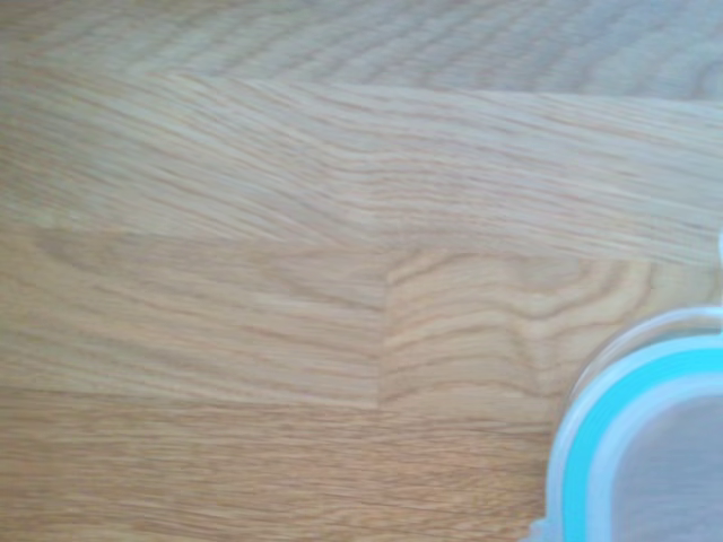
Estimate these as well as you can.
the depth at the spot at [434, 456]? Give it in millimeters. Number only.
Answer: 210
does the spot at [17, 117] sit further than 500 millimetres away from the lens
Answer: No.
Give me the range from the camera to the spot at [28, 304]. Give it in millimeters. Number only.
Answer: 216
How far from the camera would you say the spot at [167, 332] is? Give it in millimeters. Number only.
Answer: 214
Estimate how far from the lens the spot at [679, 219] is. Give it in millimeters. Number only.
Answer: 210
